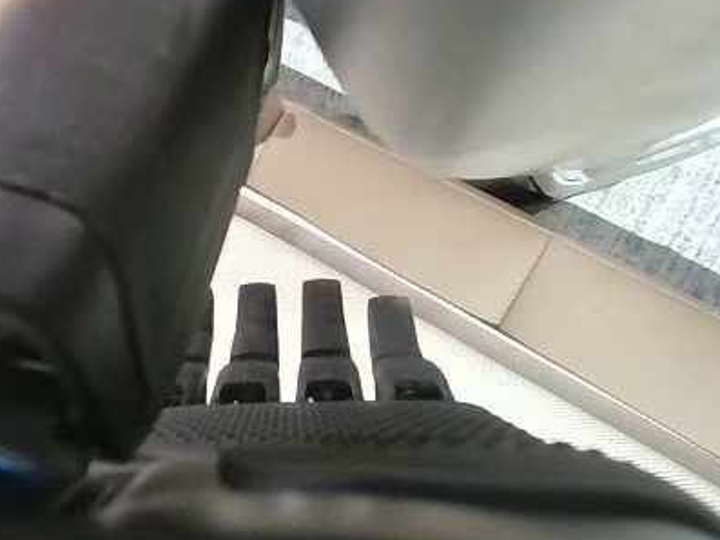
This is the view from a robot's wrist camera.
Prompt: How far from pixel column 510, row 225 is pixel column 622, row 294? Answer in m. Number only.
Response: 0.083

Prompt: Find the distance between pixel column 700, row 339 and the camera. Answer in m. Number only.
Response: 0.408

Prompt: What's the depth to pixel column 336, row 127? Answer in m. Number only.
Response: 0.455

